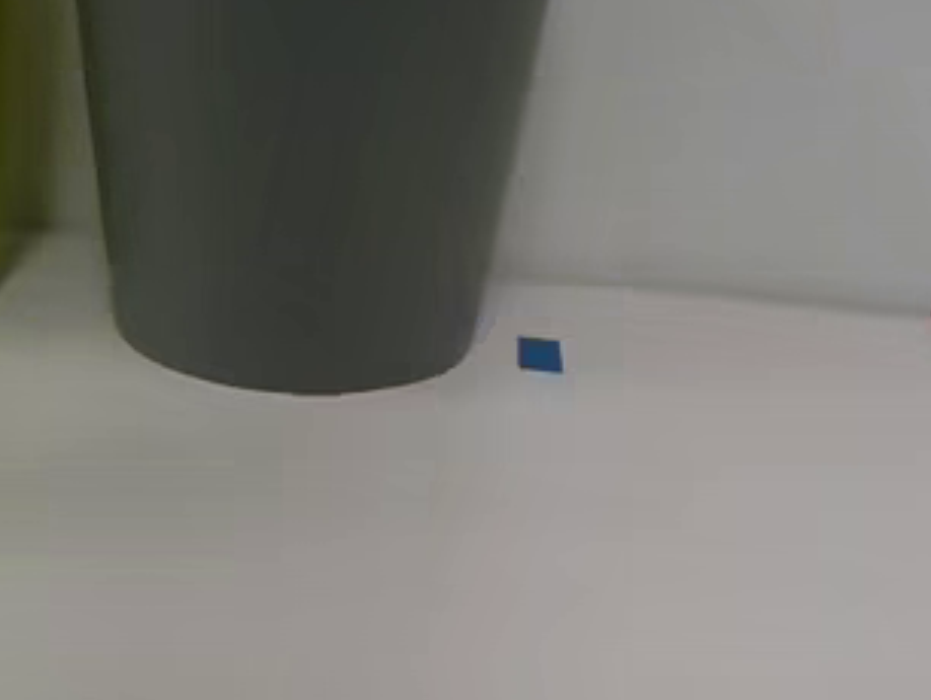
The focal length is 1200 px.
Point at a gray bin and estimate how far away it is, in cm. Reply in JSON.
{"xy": [311, 10], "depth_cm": 38.8}
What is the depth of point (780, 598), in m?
0.365
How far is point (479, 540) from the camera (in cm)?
38.0
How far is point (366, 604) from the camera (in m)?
0.342
